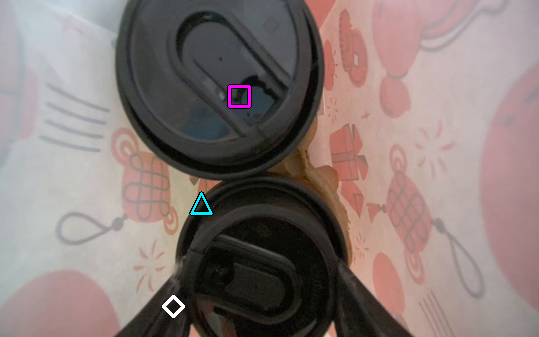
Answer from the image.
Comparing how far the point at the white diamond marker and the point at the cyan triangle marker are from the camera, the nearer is the point at the white diamond marker.
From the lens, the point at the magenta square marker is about 73 millimeters away.
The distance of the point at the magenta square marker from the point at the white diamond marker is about 72 millimeters.
